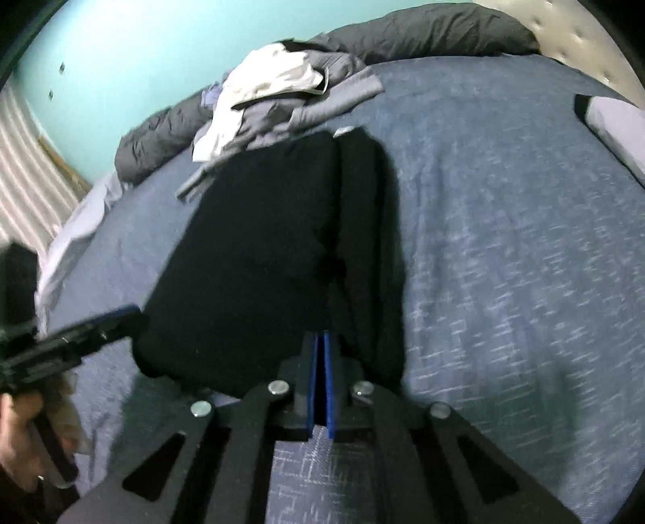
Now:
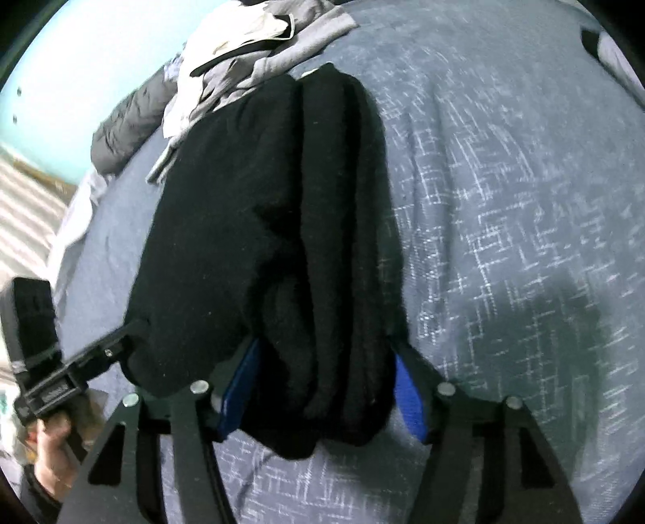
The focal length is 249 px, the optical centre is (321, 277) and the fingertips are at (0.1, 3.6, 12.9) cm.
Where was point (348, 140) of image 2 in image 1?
[378, 195]
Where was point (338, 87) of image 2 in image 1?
[370, 150]
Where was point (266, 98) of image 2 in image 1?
[310, 148]
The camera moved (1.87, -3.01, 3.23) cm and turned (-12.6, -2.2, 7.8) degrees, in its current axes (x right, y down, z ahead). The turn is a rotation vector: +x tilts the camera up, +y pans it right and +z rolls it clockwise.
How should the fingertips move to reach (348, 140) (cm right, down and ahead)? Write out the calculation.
Same point in image 1: (378, 195)
Lens distortion: too large to triangulate
Estimated depth: about 12.0 cm
Right of the camera: about 1.5 cm
Down from the camera: about -7.4 cm
Offset = (right, down, depth) - fingertips = (1.5, -7.4, 12.0) - (0.1, 3.6, 12.9) = (1.4, -11.0, -0.9) cm
Would closing now pinch that exact spot? no
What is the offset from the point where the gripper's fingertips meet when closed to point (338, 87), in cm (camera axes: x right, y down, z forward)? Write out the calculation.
Same point in image 1: (370, 150)
Lens distortion: too large to triangulate
Estimated depth: about 12.8 cm
Right of the camera: about 1.1 cm
Down from the camera: about -12.5 cm
Offset = (right, down, depth) - fingertips = (1.1, -12.5, 12.8) - (0.1, 3.6, 12.9) = (1.0, -16.1, -0.1) cm
Would closing now pinch that exact spot? no
